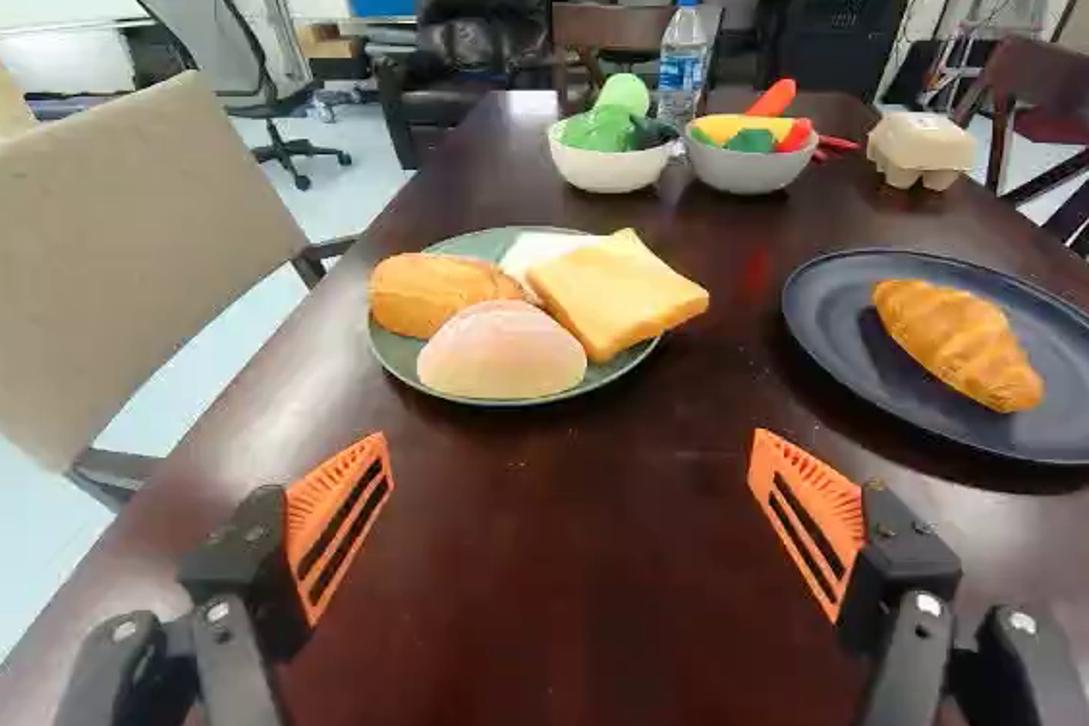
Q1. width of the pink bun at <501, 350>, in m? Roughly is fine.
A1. around 0.07 metres

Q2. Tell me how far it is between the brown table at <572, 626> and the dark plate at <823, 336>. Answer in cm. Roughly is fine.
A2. around 30 centimetres

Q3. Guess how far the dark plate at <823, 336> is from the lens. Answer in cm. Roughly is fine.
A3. around 38 centimetres

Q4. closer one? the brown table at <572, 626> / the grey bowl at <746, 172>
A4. the brown table

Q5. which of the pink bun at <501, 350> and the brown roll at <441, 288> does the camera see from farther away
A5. the brown roll

